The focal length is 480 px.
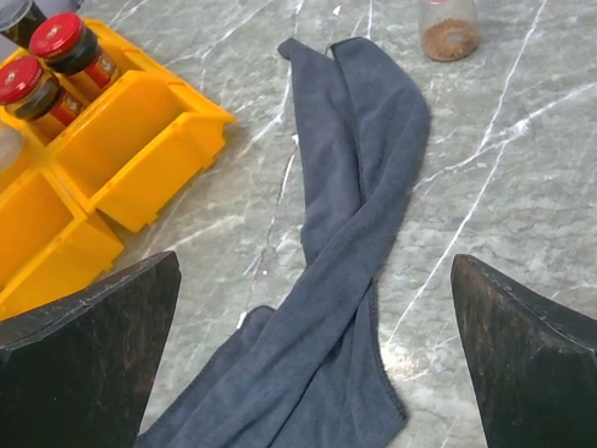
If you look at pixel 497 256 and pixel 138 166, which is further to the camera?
pixel 138 166

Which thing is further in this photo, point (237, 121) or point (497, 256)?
point (237, 121)

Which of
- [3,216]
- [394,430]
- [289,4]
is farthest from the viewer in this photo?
[289,4]

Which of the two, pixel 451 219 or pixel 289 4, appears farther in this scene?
pixel 289 4

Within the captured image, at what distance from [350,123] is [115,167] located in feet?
0.992

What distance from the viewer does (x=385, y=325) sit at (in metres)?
0.407

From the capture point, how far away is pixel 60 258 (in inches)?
19.38

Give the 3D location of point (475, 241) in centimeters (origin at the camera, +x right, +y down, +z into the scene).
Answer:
(15.4, 1.5, 40.9)

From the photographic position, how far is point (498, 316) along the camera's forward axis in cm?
10.5

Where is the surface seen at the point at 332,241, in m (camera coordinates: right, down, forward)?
(0.030, 0.015, 0.422)

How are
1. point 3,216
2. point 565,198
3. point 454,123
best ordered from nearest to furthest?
point 565,198 < point 454,123 < point 3,216

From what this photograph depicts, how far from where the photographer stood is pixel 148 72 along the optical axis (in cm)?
57.5

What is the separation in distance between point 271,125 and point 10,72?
0.956 ft

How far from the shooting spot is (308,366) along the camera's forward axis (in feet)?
1.300

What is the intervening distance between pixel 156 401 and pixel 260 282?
0.143 meters

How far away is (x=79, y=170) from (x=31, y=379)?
540mm

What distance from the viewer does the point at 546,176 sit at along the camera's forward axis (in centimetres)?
41.1

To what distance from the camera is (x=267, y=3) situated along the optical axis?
2.176 feet

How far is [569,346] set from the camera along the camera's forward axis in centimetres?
7.5

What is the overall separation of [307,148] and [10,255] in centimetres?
36.9

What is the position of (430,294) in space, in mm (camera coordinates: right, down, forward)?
(112, 60, 404)

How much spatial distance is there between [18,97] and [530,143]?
0.526 m

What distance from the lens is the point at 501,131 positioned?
1.462ft
